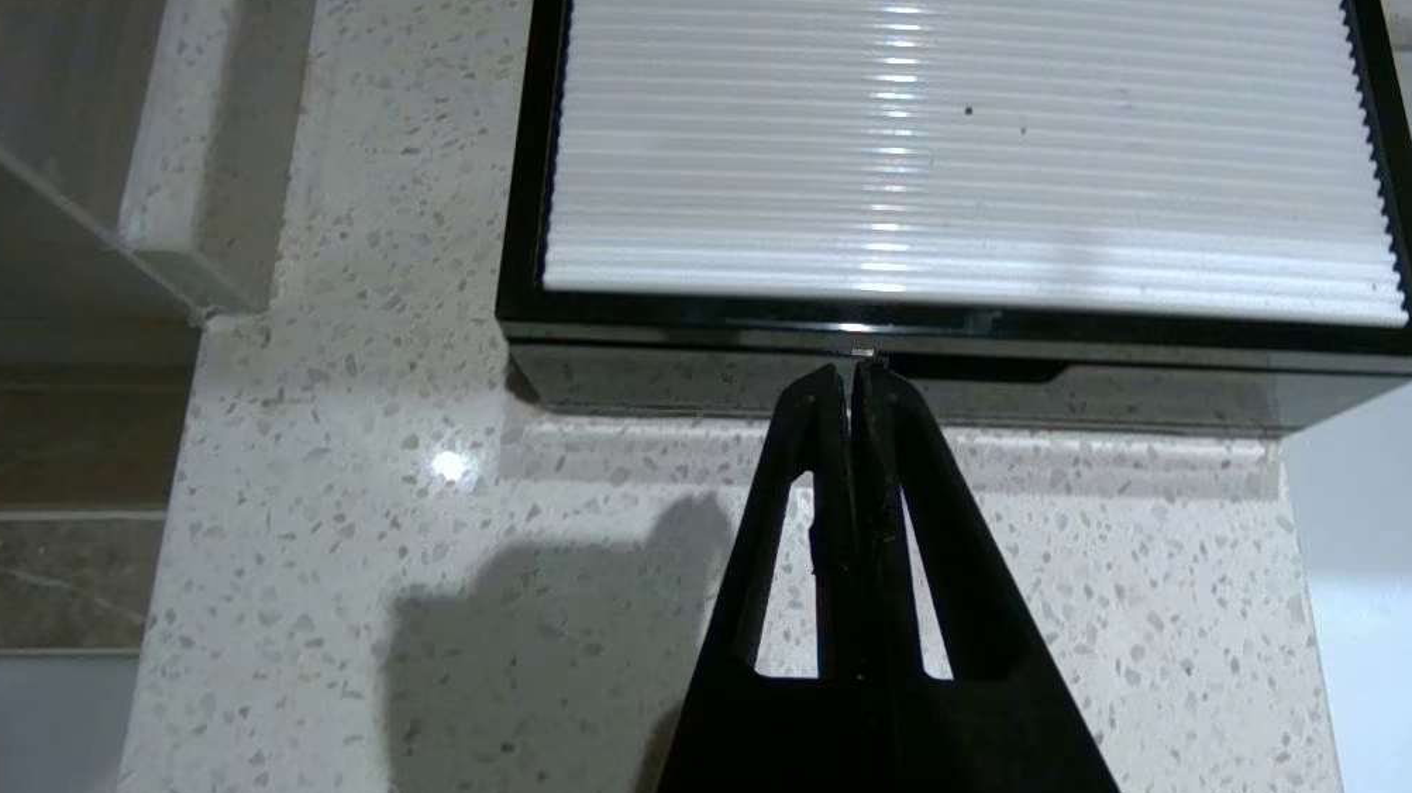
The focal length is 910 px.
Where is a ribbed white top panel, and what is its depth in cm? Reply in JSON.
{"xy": [968, 133], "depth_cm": 22.5}
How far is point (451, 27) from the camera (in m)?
0.294
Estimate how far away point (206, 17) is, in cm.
24.3
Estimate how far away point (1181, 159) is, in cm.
23.1
